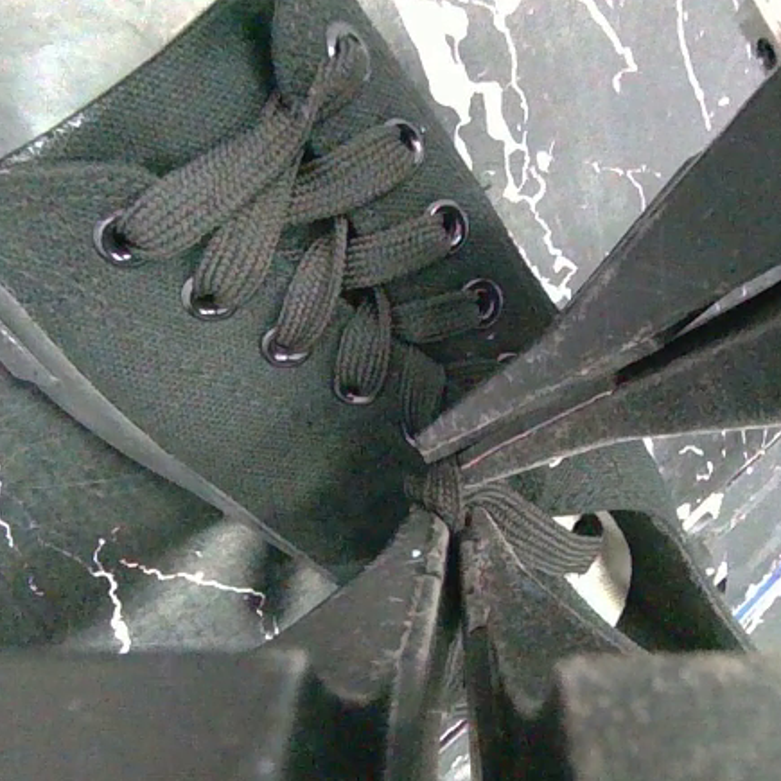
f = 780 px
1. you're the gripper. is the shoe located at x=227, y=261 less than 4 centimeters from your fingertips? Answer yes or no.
no
